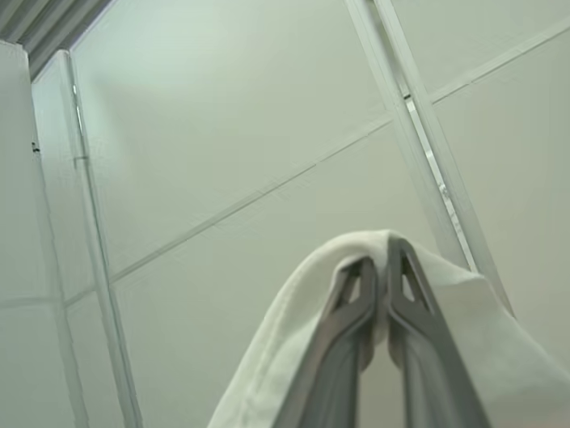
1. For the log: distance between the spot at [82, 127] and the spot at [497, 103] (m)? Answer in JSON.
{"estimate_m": 0.955}
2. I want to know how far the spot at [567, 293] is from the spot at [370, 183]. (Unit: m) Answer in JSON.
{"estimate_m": 0.307}
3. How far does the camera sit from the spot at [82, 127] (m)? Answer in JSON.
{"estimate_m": 1.064}
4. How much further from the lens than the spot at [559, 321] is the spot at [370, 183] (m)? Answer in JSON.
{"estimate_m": 0.157}
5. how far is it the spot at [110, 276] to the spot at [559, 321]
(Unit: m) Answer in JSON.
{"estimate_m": 0.921}
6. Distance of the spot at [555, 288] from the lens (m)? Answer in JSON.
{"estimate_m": 0.440}
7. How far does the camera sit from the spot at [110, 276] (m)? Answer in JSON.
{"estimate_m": 0.998}
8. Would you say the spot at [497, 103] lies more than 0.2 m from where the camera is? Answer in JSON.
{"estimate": true}
